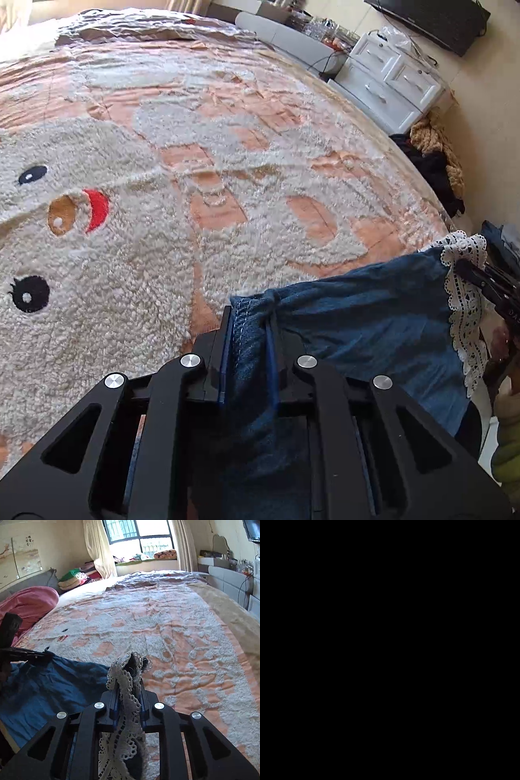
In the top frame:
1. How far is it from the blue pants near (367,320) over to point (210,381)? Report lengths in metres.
0.135 metres
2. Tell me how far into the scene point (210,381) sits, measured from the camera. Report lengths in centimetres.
7.1 centimetres
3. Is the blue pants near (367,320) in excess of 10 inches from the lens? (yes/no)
No
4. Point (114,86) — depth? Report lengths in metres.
0.230 metres
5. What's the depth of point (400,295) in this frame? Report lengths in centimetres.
18.5 centimetres
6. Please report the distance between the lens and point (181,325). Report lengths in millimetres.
134 millimetres
